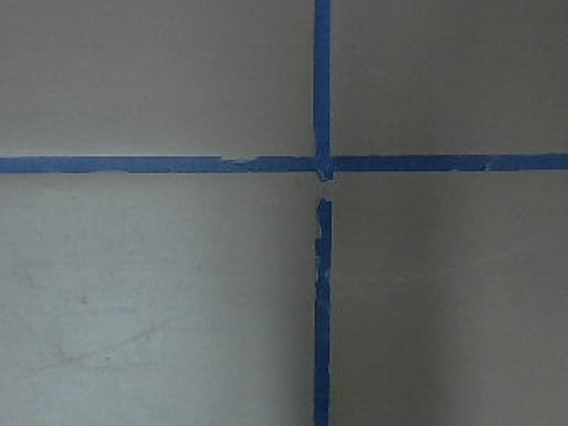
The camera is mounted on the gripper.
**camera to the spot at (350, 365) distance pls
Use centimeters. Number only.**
49.4

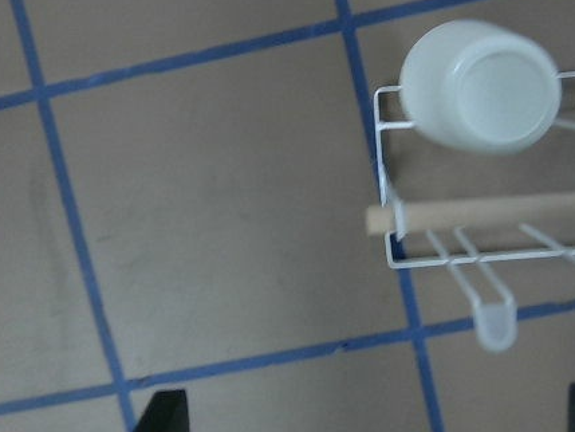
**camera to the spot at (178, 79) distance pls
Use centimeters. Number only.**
46.2

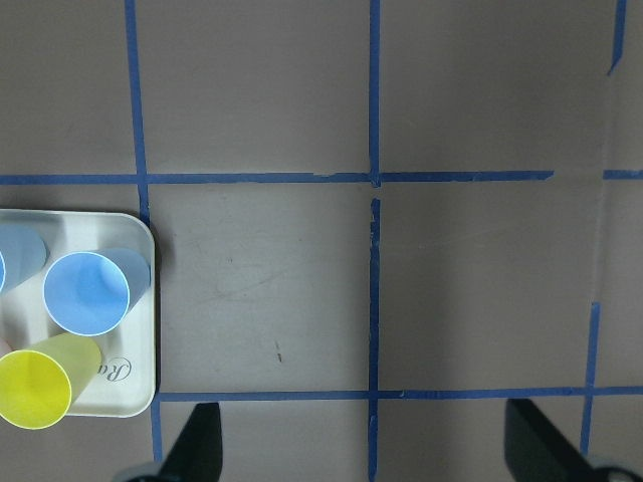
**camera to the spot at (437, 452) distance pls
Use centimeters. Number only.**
52.5

